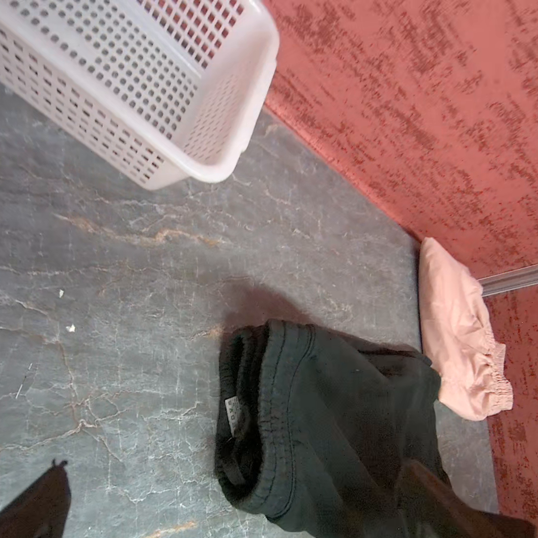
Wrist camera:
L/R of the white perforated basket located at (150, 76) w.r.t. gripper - left
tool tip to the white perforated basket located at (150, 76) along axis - 15.5 inches
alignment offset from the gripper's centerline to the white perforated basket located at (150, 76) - left 3.6 inches, up 4.9 inches
